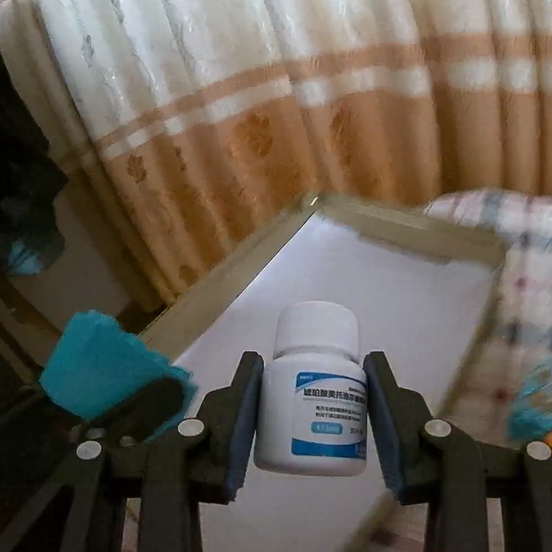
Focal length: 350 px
> In this picture, how far from the camera is the white pill bottle?
The range from the camera to the white pill bottle is 9.1 centimeters.
> Would the white pill bottle go between two walls 1.4 centimeters apart? True or false?
false
